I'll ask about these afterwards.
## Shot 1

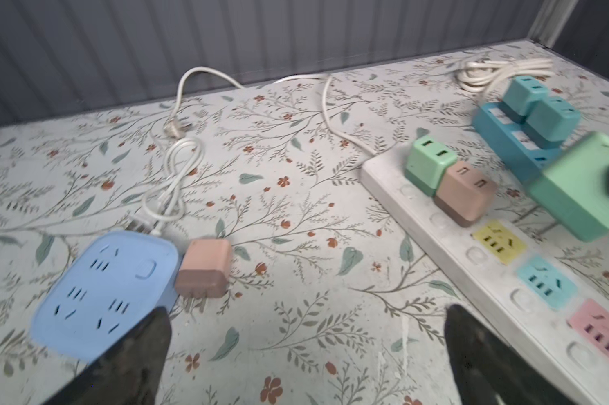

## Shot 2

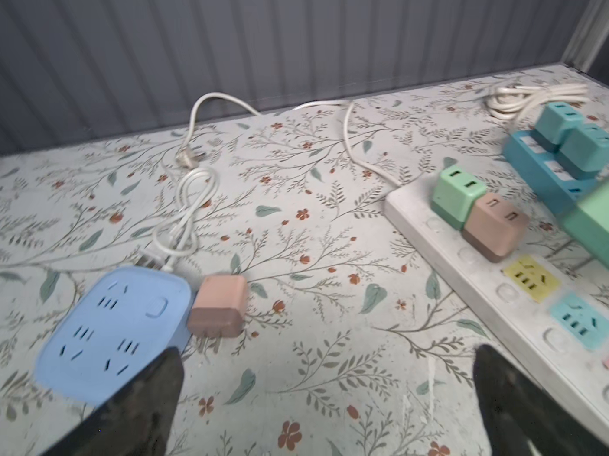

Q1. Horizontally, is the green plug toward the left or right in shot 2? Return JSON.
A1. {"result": "right"}

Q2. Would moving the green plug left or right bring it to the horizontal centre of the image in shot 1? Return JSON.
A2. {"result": "left"}

